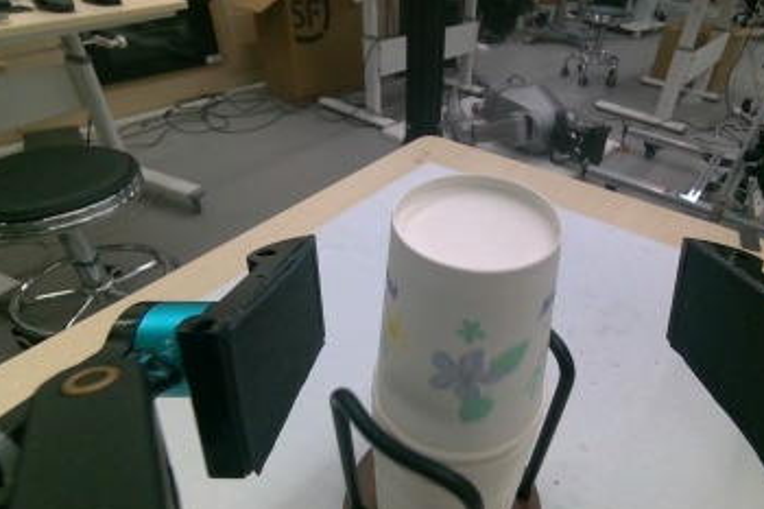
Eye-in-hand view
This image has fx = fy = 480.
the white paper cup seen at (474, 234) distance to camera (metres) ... 0.155
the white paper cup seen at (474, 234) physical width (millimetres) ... 54
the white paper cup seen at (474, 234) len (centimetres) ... 9.8
